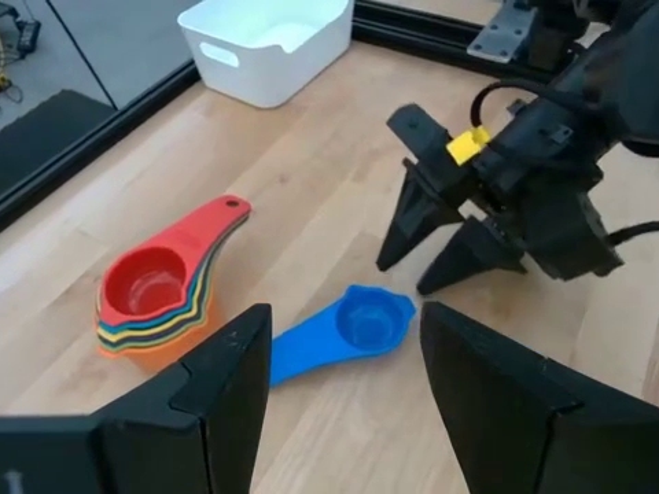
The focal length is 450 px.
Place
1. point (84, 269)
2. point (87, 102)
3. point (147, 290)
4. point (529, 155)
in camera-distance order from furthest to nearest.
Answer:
point (87, 102), point (84, 269), point (147, 290), point (529, 155)

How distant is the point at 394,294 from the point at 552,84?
0.565 feet

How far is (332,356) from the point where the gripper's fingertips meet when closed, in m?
0.21

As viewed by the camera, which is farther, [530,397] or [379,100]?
[379,100]

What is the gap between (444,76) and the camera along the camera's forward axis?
54.3cm

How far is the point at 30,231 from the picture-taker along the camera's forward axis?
1.358 feet

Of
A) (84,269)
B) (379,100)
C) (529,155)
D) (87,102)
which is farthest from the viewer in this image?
(87,102)

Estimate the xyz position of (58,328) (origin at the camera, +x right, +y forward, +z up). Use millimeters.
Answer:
(-221, 349, -67)

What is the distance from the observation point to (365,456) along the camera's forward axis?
28.7 centimetres

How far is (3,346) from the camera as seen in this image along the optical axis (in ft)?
1.12

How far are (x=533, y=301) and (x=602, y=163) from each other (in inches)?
7.32

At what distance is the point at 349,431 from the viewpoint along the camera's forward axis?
0.30 meters

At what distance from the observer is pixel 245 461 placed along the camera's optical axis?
3.10 inches

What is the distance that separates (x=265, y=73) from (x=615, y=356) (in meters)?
0.41

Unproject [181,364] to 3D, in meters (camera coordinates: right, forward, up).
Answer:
(-0.024, 0.071, -0.019)

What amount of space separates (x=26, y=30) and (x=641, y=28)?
3.04m

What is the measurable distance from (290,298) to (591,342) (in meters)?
0.23

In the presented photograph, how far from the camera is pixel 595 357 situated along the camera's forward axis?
325 millimetres

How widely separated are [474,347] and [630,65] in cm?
19.0

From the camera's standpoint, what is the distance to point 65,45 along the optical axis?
7.686ft

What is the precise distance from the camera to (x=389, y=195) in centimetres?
42.7

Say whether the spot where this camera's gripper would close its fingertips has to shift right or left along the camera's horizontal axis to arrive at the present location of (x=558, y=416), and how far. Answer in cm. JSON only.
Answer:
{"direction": "right", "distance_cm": 2.5}

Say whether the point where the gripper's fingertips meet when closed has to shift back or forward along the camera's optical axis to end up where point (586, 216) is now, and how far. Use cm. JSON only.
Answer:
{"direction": "forward", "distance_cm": 13.8}

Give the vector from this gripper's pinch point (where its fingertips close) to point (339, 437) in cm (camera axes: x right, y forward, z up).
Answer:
(0.2, 18.6, -10.7)

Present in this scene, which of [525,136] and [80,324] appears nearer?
[525,136]

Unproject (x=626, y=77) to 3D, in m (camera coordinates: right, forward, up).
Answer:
(0.132, 0.203, 0.076)

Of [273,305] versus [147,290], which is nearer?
[147,290]
